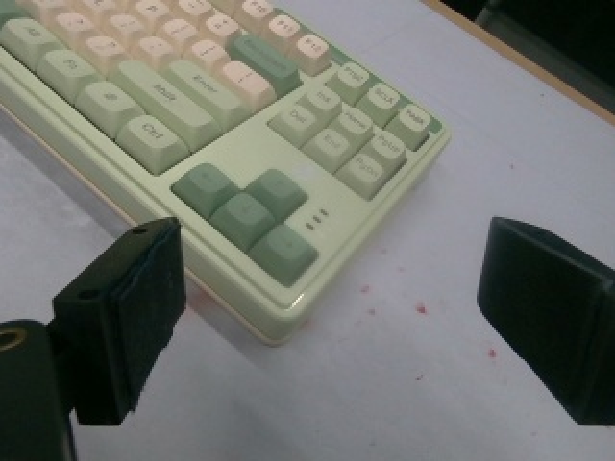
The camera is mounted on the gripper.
- Which is closer: the arrow keys near (243, 218), the point at (454, 87)?
- the arrow keys near (243, 218)
- Which is closer: the point at (387, 62), the point at (231, 135)?
- the point at (231, 135)
- Which is closer: the point at (427, 60), the point at (135, 93)?
- the point at (135, 93)
- Compute the depth of the point at (139, 68) in camera coordinates.
- approx. 174 mm
